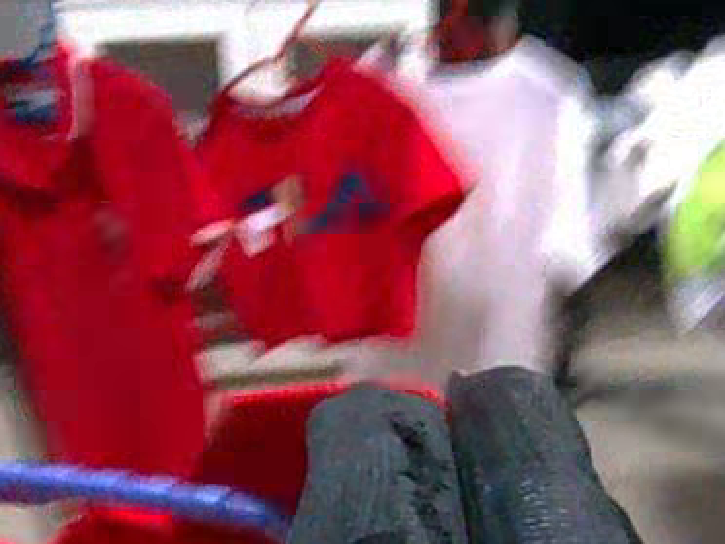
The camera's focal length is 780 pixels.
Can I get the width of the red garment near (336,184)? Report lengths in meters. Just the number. 0.278
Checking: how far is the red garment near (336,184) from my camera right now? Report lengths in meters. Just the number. 0.937
